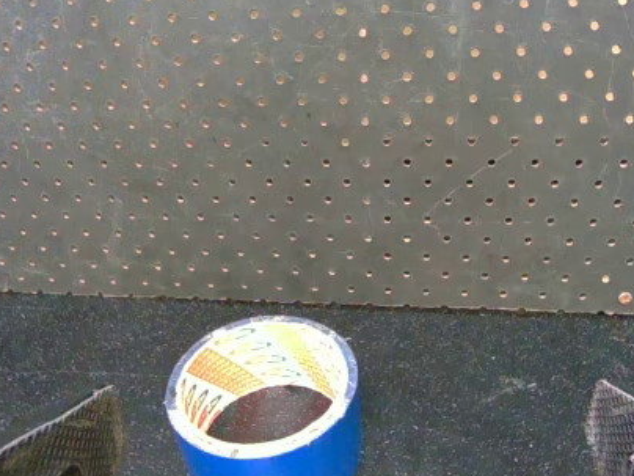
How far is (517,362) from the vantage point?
306 mm

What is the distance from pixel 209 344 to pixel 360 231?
129mm

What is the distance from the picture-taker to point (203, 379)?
27.1 centimetres

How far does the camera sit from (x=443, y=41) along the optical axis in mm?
287

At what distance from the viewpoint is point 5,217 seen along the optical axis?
40.4 centimetres

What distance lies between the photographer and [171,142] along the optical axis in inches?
13.81

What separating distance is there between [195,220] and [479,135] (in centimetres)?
20.2

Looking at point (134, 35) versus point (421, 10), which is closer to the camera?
point (421, 10)

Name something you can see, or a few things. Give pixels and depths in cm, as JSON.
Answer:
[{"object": "tape roll", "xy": [267, 415], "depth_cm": 29.4}]

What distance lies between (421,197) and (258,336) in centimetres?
13.5

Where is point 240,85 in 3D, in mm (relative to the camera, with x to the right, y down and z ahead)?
(-47, -95, 325)

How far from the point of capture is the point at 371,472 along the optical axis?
10.03 inches

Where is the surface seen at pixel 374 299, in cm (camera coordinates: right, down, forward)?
(4.2, 4.4, 36.6)

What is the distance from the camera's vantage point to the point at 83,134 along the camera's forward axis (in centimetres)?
36.2

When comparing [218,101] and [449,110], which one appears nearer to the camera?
[449,110]

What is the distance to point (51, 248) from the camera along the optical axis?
0.407 m

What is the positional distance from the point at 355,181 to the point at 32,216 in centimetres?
24.7

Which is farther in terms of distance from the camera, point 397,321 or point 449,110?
point 397,321
